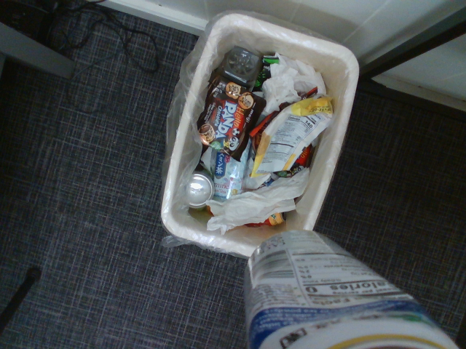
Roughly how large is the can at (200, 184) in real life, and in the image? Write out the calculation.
Actual size ~ 5.5 cm
Edge pixels: (200, 171), (200, 208)
Apparent size = 208 - 171 = 37 px
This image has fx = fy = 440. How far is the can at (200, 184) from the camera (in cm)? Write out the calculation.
Distance from the camera = focal length * actual size / apparent size = 440 * 5.5 / 37 = 65.4 cm
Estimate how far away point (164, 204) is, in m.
0.624
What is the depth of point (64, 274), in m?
1.021
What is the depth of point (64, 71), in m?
0.953
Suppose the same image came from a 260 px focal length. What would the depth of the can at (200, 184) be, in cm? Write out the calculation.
Distance from the camera = focal length * actual size / apparent size = 260 * 5.5 / 37 = 38.6 cm
